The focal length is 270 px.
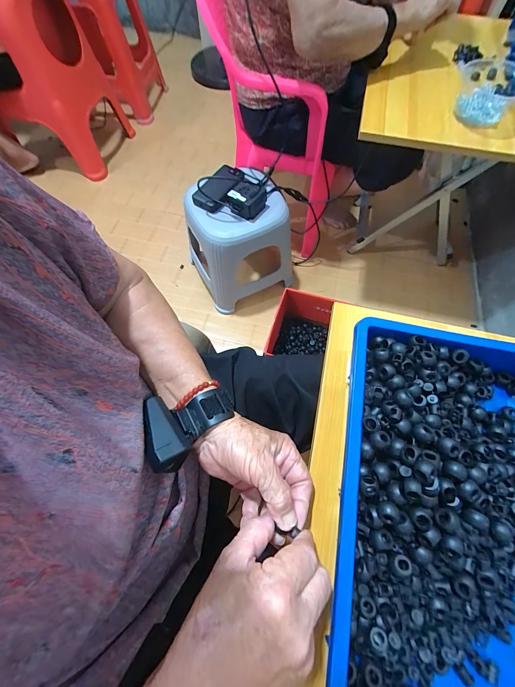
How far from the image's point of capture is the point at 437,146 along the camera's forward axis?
0.529 m

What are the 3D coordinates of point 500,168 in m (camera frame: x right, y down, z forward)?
(0.830, -0.600, 0.924)

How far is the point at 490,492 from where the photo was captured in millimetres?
249

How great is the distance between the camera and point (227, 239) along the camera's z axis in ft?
2.352

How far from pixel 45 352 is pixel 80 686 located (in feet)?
1.050

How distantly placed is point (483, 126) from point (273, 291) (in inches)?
25.54

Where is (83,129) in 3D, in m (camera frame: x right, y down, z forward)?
(-0.714, -0.879, 1.108)

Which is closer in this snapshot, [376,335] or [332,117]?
[376,335]

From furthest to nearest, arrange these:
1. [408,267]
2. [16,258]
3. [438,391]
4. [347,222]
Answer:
[347,222] > [408,267] > [438,391] > [16,258]

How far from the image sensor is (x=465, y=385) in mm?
306

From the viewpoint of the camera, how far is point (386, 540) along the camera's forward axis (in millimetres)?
234

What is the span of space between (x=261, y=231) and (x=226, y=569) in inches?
27.87

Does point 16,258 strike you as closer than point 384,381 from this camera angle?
Yes

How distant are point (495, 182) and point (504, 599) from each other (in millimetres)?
1263

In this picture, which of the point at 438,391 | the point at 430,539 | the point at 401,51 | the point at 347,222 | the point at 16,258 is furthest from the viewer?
the point at 347,222

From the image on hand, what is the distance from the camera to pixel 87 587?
20.5 centimetres

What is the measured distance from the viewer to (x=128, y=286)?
0.974 ft

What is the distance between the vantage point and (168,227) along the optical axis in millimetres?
1127

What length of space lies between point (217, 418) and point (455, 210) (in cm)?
140.6

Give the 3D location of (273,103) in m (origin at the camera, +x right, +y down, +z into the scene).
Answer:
(0.041, -0.609, 0.687)

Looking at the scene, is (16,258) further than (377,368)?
No

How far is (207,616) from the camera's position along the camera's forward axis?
183 mm

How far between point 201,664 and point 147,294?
0.307m
